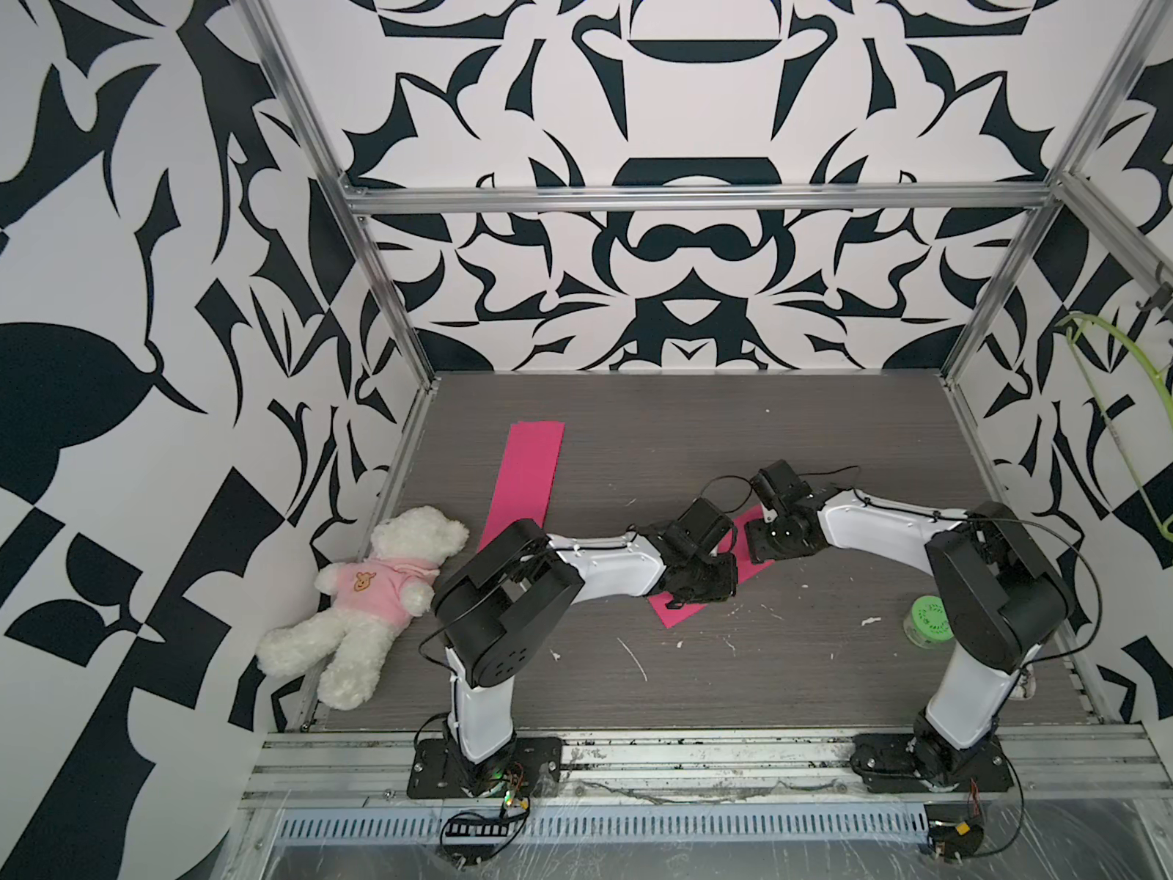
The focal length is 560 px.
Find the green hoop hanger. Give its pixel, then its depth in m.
(1068, 323), 0.909 m
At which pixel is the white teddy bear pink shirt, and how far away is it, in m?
(373, 596), 0.831 m
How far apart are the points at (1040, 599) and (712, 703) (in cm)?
48.3
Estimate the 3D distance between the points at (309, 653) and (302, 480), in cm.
26.1
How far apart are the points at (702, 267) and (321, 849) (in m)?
1.05
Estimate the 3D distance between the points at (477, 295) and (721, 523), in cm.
70.2
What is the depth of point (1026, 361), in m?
1.04
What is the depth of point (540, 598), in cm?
48.7
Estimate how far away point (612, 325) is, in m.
1.18
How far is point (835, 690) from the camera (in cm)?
83.0
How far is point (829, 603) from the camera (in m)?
0.91
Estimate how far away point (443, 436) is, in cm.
117.6
